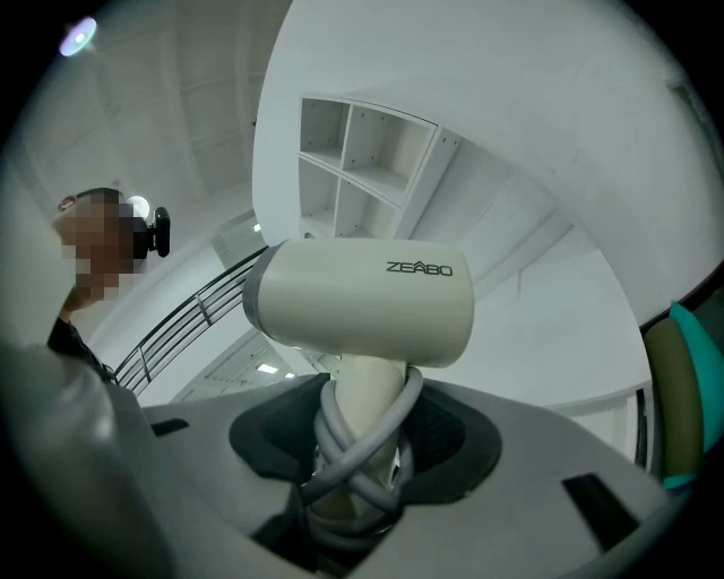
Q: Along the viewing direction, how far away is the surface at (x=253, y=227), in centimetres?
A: Somewhere near 403.7cm.
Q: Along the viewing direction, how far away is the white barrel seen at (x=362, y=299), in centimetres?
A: Somewhere near 8.3cm.
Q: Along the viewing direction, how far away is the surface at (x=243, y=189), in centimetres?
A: Somewhere near 378.2cm.
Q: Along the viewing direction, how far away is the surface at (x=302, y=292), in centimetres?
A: Somewhere near 8.8cm.
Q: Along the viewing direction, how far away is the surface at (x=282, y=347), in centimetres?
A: Somewhere near 206.0cm.
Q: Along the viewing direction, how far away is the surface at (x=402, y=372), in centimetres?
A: Somewhere near 8.9cm.
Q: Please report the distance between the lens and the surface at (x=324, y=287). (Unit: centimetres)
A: 8.7cm from the camera.
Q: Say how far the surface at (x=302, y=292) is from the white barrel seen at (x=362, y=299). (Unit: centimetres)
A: Looks like 3.3cm.
